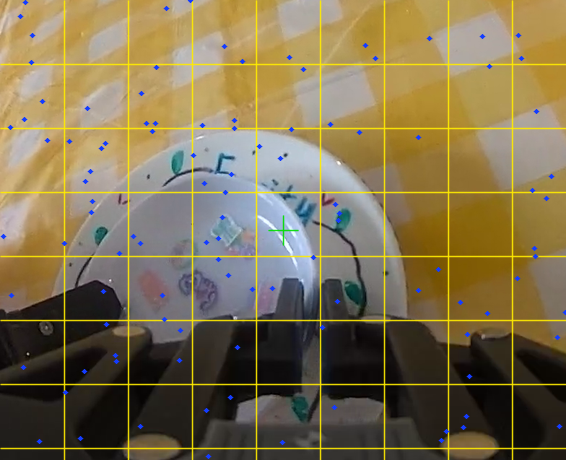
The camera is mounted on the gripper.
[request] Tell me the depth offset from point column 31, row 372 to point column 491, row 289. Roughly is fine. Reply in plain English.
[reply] Point column 491, row 289 is farther by 90 millimetres.
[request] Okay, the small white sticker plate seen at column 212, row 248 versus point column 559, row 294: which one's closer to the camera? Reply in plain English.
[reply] Point column 559, row 294.
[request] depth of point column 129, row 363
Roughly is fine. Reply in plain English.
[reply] About 82 millimetres.
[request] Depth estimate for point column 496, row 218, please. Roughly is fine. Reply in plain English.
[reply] The camera is 175 millimetres from point column 496, row 218.
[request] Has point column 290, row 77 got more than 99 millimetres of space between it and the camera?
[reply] Yes
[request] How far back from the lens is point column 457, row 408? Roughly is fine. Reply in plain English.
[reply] Depth: 67 millimetres.
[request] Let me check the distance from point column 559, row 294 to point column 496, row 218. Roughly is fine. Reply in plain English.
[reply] Around 35 millimetres.
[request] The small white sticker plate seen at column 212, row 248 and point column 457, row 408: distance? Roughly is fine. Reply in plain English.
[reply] Roughly 123 millimetres in a straight line.
